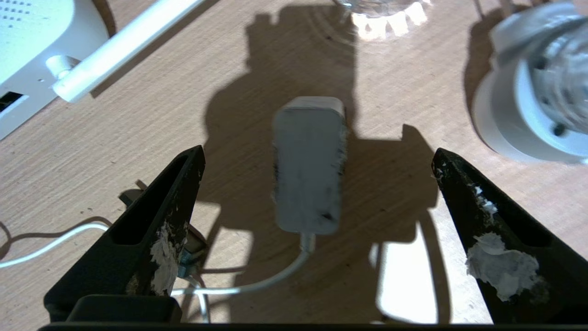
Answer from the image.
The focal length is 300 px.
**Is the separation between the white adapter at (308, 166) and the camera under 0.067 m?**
No.

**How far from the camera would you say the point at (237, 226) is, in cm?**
17.7 cm.

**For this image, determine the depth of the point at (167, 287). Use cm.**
8.5 cm.

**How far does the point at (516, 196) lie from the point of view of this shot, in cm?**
15.9 cm.

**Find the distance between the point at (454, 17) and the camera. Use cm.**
16.2 cm.

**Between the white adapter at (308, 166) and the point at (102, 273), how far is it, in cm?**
7.7 cm.

